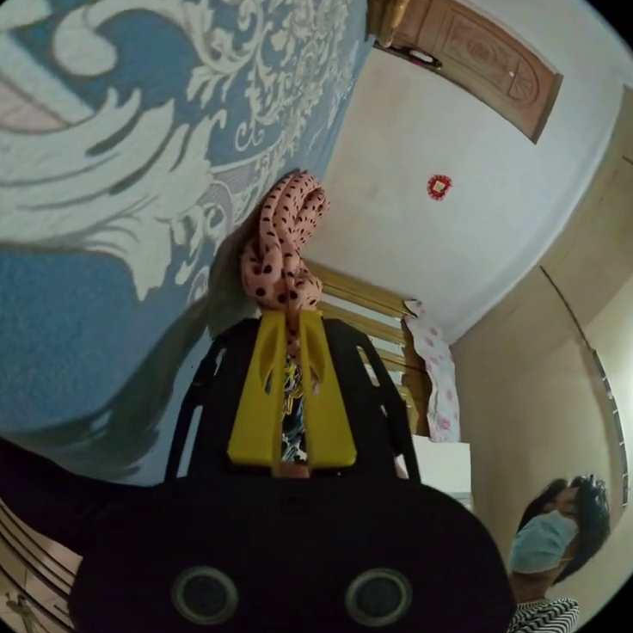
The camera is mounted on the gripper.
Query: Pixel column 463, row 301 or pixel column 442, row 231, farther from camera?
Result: Between pixel column 463, row 301 and pixel column 442, row 231, the one lying at greater depth is pixel column 463, row 301.
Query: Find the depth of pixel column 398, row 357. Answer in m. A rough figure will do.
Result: The camera depth at pixel column 398, row 357 is 2.7 metres.
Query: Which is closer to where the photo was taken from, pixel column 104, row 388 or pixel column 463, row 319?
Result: Of pixel column 463, row 319 and pixel column 104, row 388, the one nearer the lens is pixel column 104, row 388.
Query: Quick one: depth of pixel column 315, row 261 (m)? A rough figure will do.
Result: In this image, the depth of pixel column 315, row 261 is roughly 3.3 metres.
